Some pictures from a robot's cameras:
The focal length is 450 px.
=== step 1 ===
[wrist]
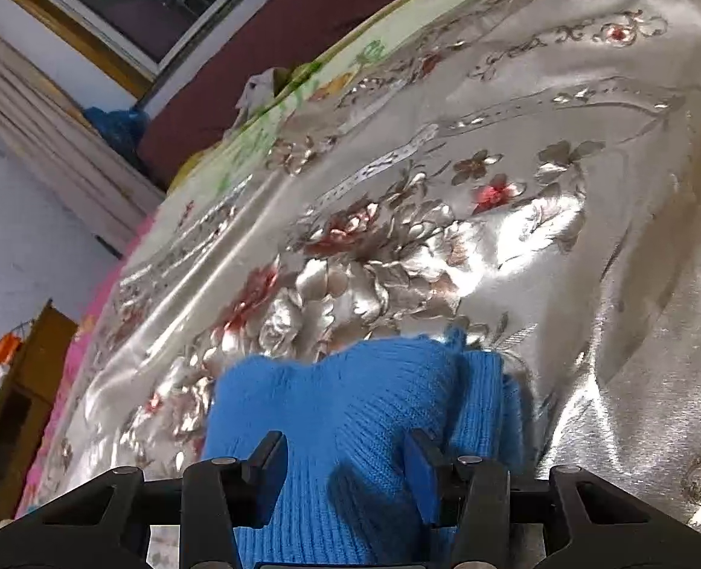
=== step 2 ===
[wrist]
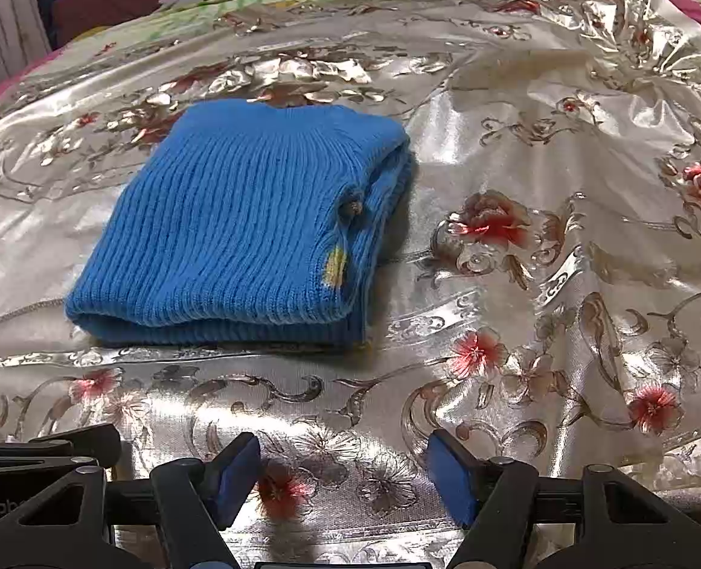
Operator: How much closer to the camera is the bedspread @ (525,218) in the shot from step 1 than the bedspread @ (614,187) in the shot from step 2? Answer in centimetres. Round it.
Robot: 4
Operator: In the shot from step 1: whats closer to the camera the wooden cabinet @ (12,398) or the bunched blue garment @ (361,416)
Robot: bunched blue garment
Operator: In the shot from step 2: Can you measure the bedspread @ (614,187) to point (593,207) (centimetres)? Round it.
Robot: 6
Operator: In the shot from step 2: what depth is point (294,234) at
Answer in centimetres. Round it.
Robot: 21
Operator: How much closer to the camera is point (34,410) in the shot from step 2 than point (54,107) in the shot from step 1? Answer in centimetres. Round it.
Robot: 169
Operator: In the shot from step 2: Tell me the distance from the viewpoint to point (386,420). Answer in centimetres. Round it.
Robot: 17
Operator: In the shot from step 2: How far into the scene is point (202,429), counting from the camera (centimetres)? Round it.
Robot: 17
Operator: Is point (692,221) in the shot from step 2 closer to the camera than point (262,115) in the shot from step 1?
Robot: Yes
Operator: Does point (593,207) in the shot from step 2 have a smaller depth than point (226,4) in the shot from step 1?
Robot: Yes
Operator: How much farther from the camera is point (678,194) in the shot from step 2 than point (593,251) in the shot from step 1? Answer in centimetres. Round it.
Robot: 10
